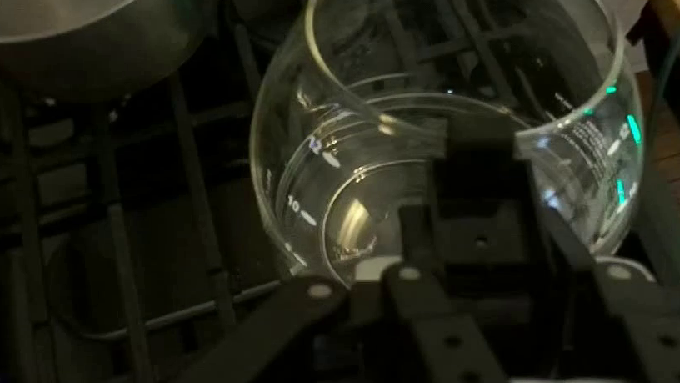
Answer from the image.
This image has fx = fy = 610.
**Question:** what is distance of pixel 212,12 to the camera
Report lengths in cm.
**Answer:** 39.4 cm

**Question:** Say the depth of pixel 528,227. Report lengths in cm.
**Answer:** 15.8 cm

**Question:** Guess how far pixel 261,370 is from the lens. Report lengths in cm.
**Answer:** 9.7 cm

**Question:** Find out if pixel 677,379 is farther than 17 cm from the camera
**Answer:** no

